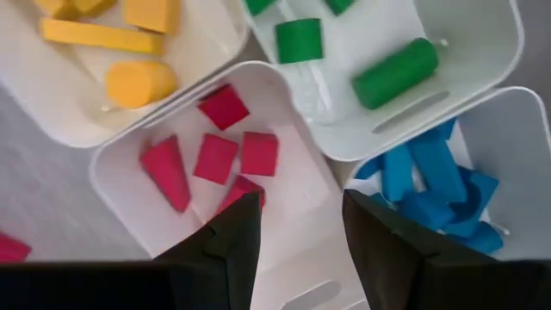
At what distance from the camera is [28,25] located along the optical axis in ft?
0.65

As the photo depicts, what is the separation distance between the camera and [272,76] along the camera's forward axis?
0.581ft

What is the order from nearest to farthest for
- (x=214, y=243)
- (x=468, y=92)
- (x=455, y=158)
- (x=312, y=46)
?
(x=214, y=243) → (x=468, y=92) → (x=312, y=46) → (x=455, y=158)

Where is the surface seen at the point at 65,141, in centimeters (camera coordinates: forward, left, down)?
(16.9, 12.8, -0.8)

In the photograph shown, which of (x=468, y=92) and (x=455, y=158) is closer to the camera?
(x=468, y=92)

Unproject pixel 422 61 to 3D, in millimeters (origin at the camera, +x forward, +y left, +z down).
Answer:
(216, -113, -72)

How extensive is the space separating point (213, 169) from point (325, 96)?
4.58 inches

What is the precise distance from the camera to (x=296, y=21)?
8.34 inches

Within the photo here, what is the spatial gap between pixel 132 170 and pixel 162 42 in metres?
0.10

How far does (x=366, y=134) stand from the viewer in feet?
0.66

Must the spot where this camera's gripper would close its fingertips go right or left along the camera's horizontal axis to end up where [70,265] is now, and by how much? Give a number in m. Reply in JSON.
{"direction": "left", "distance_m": 0.036}

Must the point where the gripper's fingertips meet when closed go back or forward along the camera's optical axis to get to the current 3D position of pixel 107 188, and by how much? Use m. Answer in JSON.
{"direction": "forward", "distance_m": 0.073}

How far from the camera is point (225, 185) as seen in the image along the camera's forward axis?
0.26m

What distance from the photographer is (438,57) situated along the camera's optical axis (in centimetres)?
21.9

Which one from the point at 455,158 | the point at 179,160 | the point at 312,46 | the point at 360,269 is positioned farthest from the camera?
the point at 455,158

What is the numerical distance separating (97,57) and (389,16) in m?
0.24

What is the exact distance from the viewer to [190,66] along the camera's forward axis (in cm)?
23.5

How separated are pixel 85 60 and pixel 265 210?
0.666 ft

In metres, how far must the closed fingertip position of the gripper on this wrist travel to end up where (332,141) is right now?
0.10

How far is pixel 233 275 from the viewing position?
6.5 centimetres

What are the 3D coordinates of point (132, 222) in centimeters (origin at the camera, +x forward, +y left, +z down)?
(18.8, 9.7, 4.5)

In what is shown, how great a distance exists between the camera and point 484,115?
0.22 m

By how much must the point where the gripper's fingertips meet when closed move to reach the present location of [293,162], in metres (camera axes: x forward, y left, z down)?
(0.154, -0.005, -0.012)

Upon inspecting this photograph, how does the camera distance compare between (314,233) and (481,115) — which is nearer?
(481,115)

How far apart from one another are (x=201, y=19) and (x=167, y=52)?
38mm

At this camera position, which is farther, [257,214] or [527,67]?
[527,67]

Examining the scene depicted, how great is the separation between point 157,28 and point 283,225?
0.664 feet
